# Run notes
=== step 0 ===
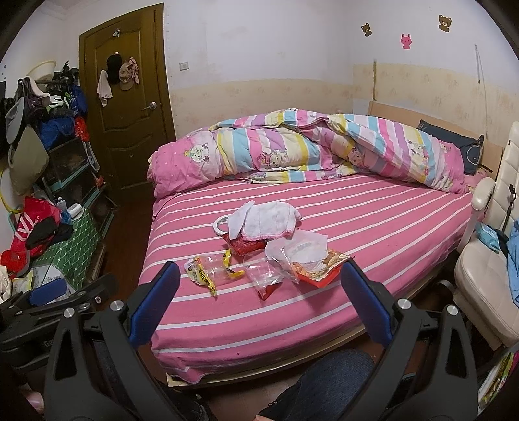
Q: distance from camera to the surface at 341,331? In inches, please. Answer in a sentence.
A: The surface at 341,331 sits about 17.6 inches away.
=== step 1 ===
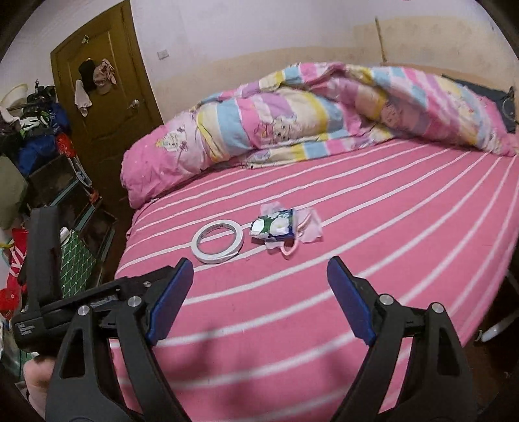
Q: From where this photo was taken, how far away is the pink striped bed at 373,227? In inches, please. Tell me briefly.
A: 12.1 inches or so.
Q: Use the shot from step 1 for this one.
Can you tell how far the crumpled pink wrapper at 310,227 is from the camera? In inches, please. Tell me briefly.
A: About 13.2 inches.
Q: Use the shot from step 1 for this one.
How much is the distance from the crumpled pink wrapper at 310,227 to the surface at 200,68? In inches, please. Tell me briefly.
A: approx 63.8 inches
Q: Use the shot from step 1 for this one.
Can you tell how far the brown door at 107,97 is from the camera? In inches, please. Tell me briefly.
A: About 42.9 inches from the camera.
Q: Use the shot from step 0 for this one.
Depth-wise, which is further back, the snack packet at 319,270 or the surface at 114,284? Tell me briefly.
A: The snack packet at 319,270, I'd say.
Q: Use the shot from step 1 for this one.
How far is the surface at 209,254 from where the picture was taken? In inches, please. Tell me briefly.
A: 13.3 inches from the camera.
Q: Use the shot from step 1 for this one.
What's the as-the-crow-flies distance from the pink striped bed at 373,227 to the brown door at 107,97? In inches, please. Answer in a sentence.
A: It's about 75.0 inches.
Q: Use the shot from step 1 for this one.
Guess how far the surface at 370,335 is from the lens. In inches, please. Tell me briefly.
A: Somewhere near 2.3 inches.
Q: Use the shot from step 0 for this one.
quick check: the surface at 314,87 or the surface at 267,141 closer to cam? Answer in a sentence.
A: I'd say the surface at 267,141.
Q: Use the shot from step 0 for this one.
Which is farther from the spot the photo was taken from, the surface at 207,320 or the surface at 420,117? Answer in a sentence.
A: That would be the surface at 420,117.
